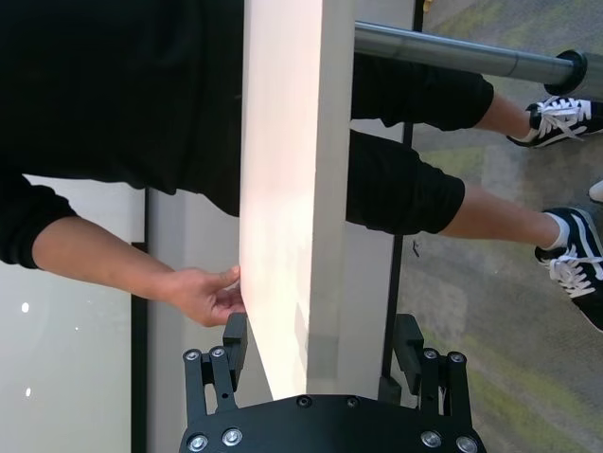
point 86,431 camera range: 130.5 cm
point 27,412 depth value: 124.2 cm
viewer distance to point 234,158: 58.4 cm
